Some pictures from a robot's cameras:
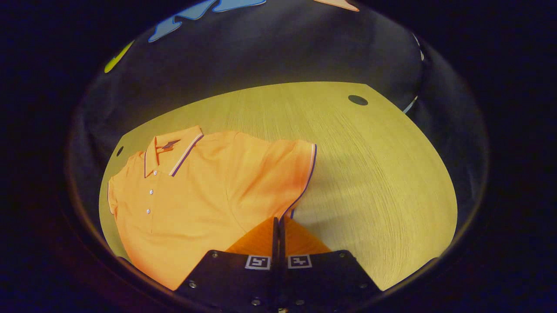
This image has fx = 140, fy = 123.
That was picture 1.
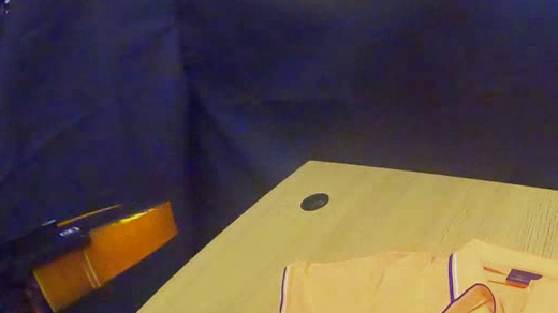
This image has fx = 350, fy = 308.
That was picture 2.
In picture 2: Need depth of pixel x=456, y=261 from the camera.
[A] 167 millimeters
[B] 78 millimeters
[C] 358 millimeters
C
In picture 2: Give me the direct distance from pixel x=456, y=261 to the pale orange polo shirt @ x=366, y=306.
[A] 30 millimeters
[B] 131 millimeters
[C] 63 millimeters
B
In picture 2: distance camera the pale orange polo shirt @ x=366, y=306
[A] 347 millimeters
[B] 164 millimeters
A
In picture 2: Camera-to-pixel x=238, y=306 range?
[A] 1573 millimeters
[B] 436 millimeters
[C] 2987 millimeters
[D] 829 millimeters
B
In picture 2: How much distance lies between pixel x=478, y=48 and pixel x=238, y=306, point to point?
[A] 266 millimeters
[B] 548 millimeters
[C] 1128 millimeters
B
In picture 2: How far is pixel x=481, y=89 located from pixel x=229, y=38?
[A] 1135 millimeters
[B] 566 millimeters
B
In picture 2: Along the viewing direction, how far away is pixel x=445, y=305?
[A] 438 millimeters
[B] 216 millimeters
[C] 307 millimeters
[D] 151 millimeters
C
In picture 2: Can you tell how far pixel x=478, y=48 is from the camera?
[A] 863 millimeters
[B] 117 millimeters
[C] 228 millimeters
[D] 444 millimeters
D
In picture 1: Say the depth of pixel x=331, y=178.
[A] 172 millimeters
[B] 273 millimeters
A
